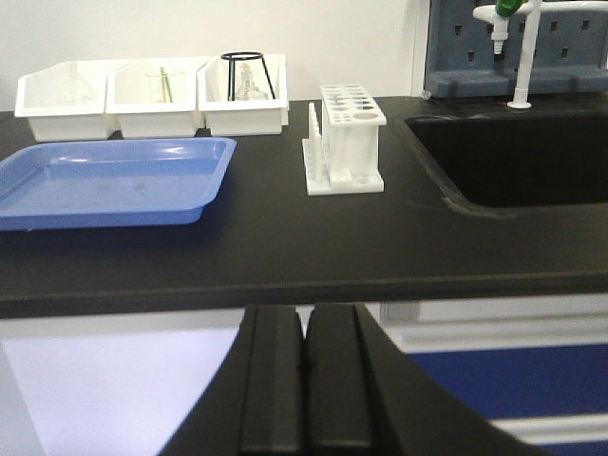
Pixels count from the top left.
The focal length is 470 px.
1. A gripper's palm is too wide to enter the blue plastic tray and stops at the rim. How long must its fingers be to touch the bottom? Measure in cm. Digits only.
3.1
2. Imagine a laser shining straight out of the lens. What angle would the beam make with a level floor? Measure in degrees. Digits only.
29
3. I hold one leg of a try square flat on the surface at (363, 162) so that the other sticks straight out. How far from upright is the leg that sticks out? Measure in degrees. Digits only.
84
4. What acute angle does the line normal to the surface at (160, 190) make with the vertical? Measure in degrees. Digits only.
0
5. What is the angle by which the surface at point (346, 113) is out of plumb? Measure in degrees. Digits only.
88
